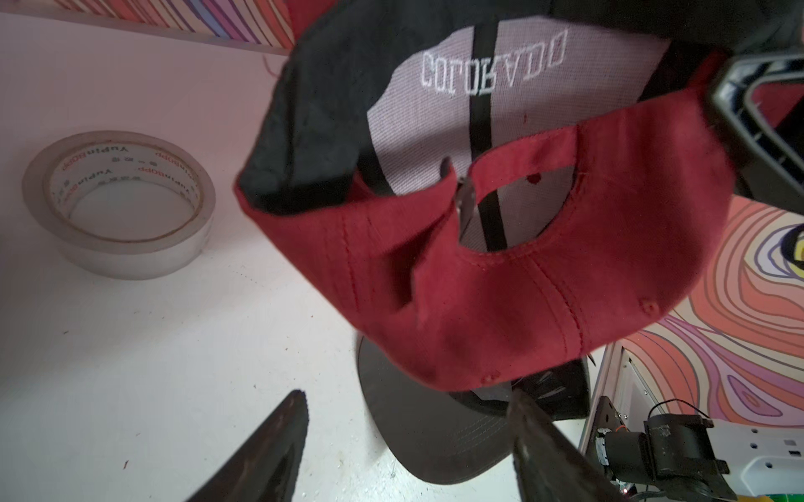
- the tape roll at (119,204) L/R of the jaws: left
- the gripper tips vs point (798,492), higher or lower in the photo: higher
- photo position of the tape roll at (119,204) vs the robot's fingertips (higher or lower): higher
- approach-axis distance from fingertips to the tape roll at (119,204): 158 millimetres
